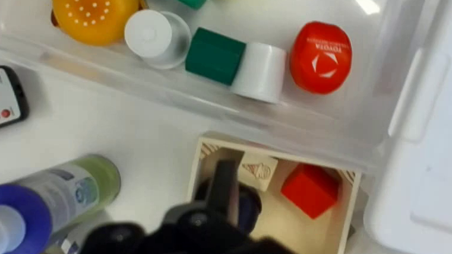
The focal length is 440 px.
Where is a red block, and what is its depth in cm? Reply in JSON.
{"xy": [311, 186], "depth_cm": 37.3}
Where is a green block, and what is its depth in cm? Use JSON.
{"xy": [216, 51], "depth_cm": 35.4}
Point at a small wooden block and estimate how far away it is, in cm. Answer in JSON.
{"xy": [258, 165], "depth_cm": 37.4}
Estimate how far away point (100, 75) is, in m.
0.378
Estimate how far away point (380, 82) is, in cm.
39.3
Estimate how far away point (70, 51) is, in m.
0.371
